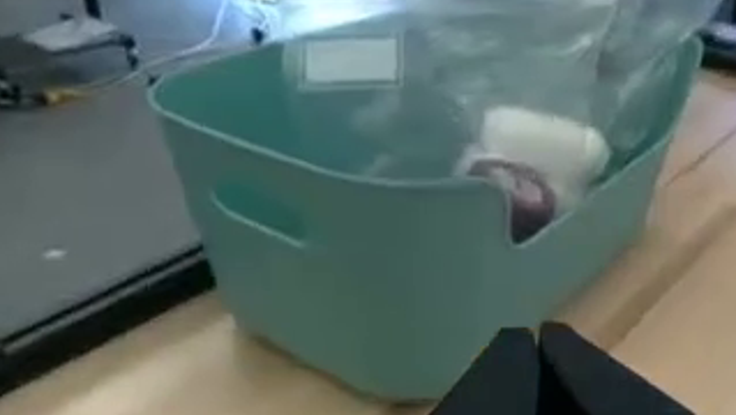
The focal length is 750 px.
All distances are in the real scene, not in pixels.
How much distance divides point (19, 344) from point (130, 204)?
182.7 centimetres

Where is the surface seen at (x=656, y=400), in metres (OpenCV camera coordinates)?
(0.030, 0.020, 0.075)

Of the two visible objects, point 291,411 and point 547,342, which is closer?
point 547,342

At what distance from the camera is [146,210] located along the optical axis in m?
2.094

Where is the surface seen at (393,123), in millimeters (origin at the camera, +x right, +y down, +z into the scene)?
(15, -47, 418)

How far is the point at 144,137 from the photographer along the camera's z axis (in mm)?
2569

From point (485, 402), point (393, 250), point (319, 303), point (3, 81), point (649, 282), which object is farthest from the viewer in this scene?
point (3, 81)

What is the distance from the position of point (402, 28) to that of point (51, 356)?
234mm

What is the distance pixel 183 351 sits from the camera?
0.364 m

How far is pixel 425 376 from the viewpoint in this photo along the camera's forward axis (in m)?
0.318

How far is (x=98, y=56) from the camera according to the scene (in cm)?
332.8

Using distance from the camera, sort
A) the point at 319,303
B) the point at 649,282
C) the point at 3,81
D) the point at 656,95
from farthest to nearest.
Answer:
the point at 3,81 → the point at 656,95 → the point at 649,282 → the point at 319,303

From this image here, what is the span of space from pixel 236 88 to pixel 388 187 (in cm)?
15.1

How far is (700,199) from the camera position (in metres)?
0.457

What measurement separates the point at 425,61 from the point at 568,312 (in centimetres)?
15.2

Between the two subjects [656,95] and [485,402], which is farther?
[656,95]

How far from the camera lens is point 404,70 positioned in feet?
1.316

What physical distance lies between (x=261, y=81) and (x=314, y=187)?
13.9 centimetres

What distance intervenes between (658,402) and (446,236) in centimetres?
20.3

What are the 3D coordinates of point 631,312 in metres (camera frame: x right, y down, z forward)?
(0.131, 0.052, 0.358)

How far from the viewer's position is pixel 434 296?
0.963ft

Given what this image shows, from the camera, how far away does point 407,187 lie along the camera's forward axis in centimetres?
26.5

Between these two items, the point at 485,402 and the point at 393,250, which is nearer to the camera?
the point at 485,402
